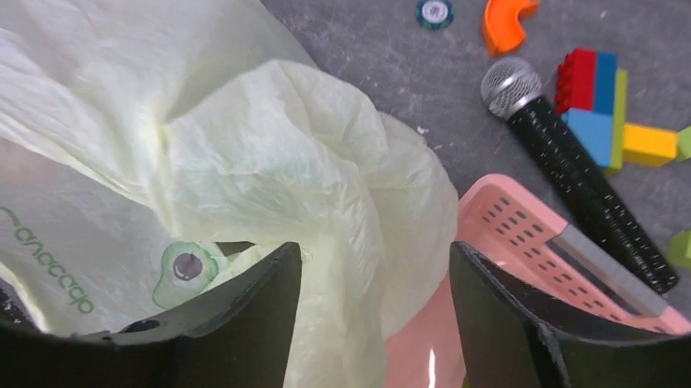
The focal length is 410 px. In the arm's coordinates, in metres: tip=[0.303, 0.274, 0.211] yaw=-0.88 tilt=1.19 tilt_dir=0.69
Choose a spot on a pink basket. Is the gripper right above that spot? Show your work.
Pink basket: at (536, 249)
Spot straight below the gripper: (375, 256)
Error right in the image ≈ 0.122 m
Error up in the image ≈ 0.030 m
Image right, in the arm's axes = (cos(yaw), sin(yaw)) = (cos(-0.88), sin(-0.88)) = (0.637, -0.771)
Image up, in the arm's axes = (-sin(yaw), cos(yaw)) = (0.771, 0.637)
Move = error right * image right + error up * image up = 0.122 * (0.637, -0.771) + 0.030 * (0.771, 0.637) = (0.101, -0.075) m
Target = tip + move = (0.303, 0.274) + (0.101, -0.075) = (0.404, 0.199) m
Distance to move = sqrt(0.101^2 + (-0.075)^2) = 0.126 m
Lined up (within 0.02 m)? 0.126 >= 0.02, so no
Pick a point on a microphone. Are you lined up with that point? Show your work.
Microphone: at (574, 179)
Spot straight below the gripper: (375, 256)
Error right in the image ≈ 0.163 m
Error up in the image ≈ 0.090 m
Image right, in the arm's axes = (cos(yaw), sin(yaw)) = (cos(-0.88), sin(-0.88)) = (0.637, -0.771)
Image up, in the arm's axes = (-sin(yaw), cos(yaw)) = (0.771, 0.637)
Move = error right * image right + error up * image up = 0.163 * (0.637, -0.771) + 0.090 * (0.771, 0.637) = (0.173, -0.068) m
Target = tip + move = (0.303, 0.274) + (0.173, -0.068) = (0.476, 0.206) m
Distance to move = sqrt(0.173^2 + (-0.068)^2) = 0.186 m
Lined up (within 0.02 m)? 0.186 >= 0.02, so no
